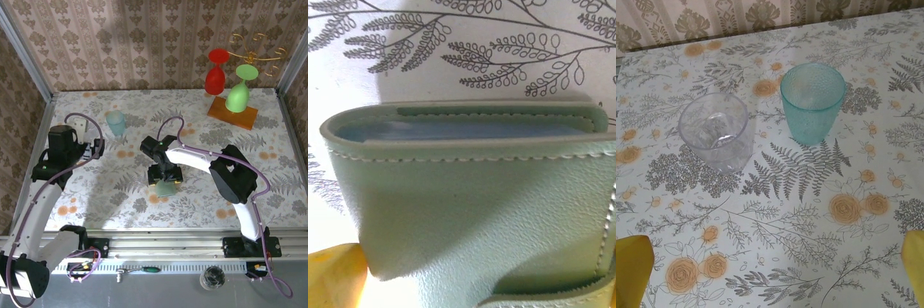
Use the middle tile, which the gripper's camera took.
[INFO] tool tip to the card holder @ (485, 213) (inches): 1.3
